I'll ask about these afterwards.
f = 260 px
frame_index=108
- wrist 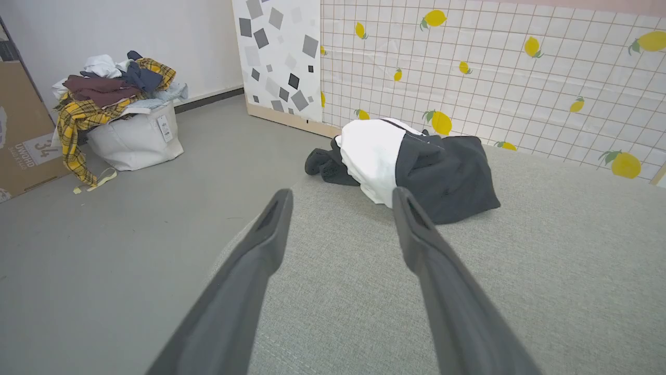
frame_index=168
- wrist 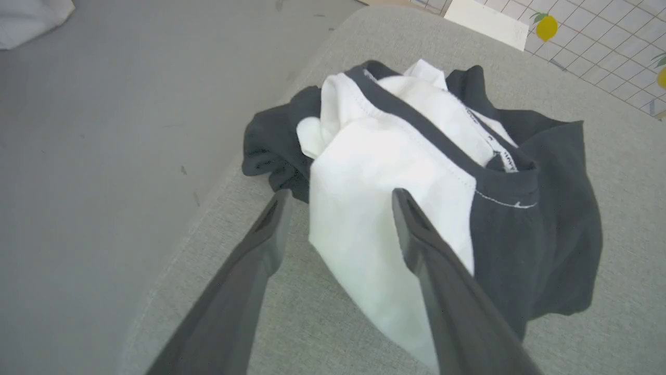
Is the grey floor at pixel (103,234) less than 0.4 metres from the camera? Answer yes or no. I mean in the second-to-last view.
No

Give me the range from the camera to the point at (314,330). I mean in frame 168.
0.185 metres

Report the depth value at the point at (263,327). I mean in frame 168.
0.187 metres

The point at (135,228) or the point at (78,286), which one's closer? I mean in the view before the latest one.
The point at (78,286)

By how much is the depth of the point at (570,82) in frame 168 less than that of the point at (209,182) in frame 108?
0.751 metres

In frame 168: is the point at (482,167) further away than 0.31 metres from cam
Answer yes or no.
No

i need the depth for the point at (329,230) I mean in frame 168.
0.127 metres

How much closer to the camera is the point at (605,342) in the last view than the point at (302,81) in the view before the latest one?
1.072 metres

